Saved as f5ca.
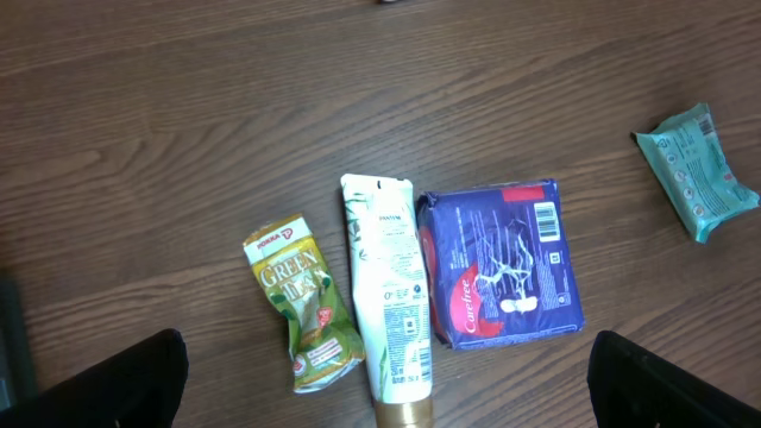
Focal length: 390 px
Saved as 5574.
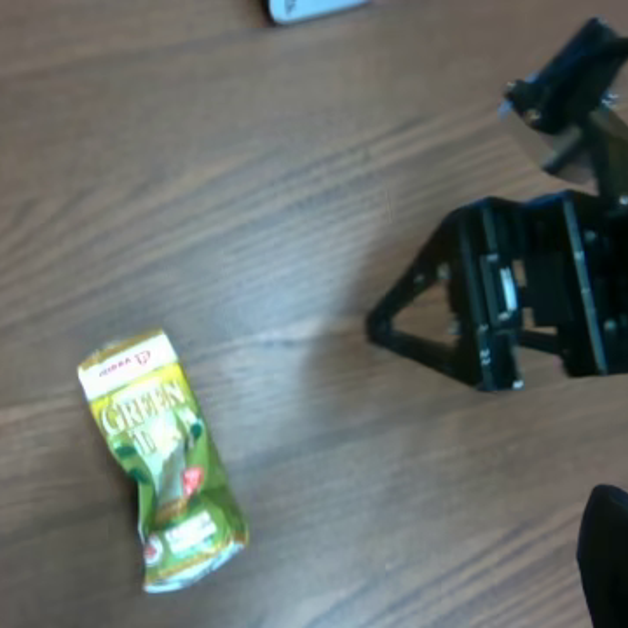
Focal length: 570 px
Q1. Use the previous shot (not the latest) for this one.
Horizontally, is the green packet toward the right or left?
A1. Right.

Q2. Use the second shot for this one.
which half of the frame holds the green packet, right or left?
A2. Left.

